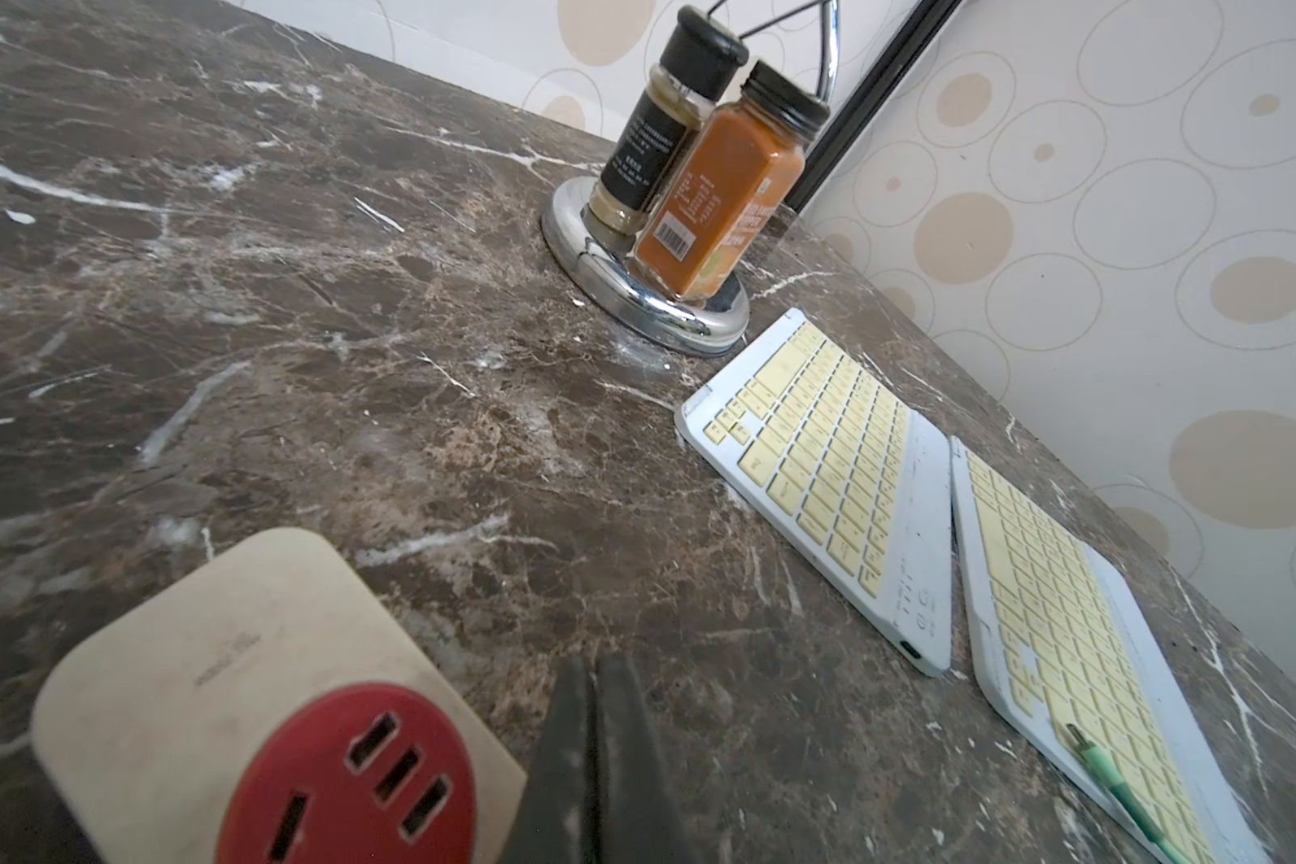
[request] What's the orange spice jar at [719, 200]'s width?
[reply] ~5.1 cm
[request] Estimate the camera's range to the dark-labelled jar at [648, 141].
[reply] ~29.1 cm
